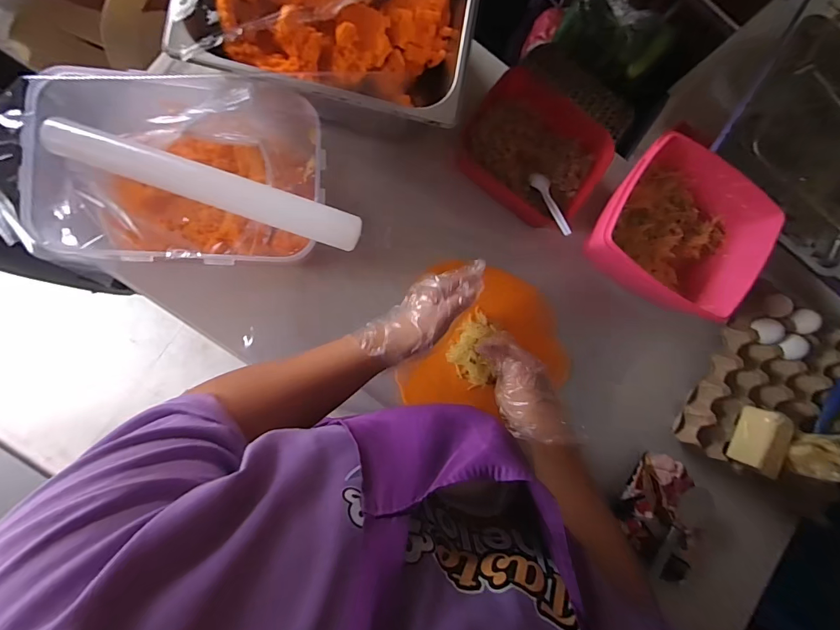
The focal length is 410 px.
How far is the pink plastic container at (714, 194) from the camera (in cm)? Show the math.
Edge pixels: (616, 187), (758, 276)
True size across the view ~ 23.6 cm
Size in pixels = sqrt((758 - 616)**2 + (276 - 187)**2) = 168 px
Depth = focal length * true size / size in pixels = 410 * 23.6 / 168 = 57.6 cm
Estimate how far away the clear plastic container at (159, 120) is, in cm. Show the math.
Edge pixels: (15, 179), (323, 194)
True size across the view ~ 36.5 cm
Size in pixels = sqrt((323 - 15)**2 + (194 - 179)**2) = 308 px
Depth = focal length * true size / size in pixels = 410 * 36.5 / 308 = 48.6 cm
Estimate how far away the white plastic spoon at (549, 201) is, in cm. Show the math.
Edge pixels: (531, 174), (571, 233)
True size across the view ~ 10.3 cm
Size in pixels = sqrt((571 - 531)**2 + (233 - 174)**2) = 71 px
Depth = focal length * true size / size in pixels = 410 * 10.3 / 71 = 59.5 cm
